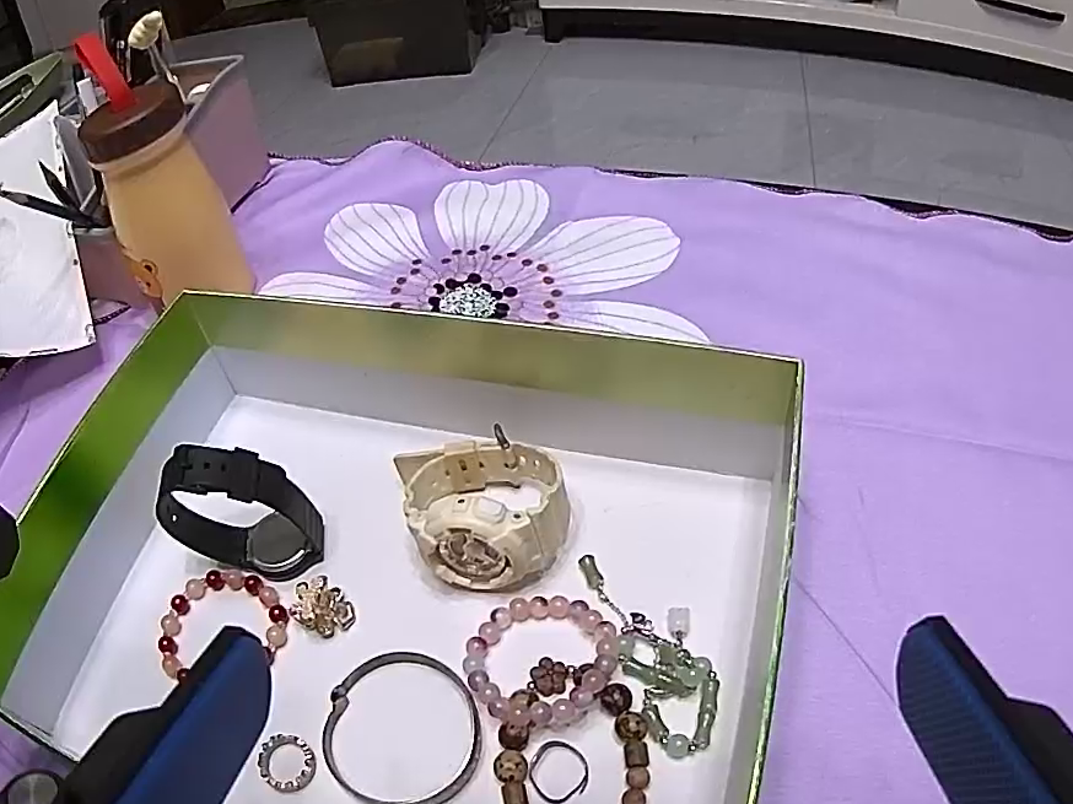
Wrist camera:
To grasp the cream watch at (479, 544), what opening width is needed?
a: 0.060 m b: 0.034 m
a
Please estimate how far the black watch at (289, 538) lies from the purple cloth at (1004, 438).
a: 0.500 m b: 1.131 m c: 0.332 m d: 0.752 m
c
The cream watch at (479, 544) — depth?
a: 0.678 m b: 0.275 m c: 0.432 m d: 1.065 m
b
